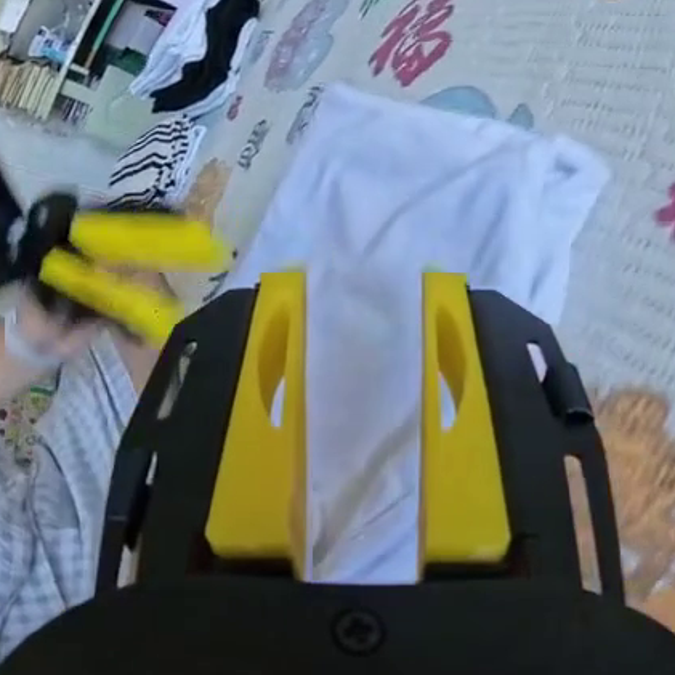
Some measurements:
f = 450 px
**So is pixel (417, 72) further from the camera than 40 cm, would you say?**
no

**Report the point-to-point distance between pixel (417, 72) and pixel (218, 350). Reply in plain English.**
My estimate is 29.3 cm.

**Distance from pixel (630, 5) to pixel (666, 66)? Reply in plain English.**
Approximately 5.1 cm.

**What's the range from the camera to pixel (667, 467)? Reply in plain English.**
Estimated at 14.1 cm.

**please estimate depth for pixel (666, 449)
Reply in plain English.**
Looks like 14.3 cm.

